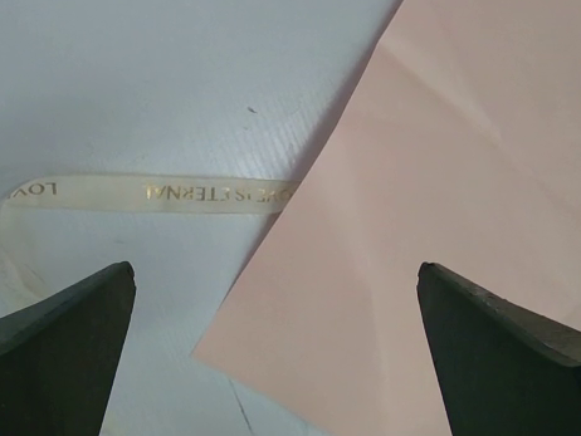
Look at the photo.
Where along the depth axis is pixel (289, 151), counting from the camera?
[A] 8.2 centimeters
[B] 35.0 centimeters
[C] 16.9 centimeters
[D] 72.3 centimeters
B
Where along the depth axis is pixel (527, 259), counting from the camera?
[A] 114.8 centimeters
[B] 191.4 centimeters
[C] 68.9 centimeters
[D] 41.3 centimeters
D
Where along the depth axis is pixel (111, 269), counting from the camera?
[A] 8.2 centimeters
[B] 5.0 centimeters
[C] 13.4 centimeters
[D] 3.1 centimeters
C
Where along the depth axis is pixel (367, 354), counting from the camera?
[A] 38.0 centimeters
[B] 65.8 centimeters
A
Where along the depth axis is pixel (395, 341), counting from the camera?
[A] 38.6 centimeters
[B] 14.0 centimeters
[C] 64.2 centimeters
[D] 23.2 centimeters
A
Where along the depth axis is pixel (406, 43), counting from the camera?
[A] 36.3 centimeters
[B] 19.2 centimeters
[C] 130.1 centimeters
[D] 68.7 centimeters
A
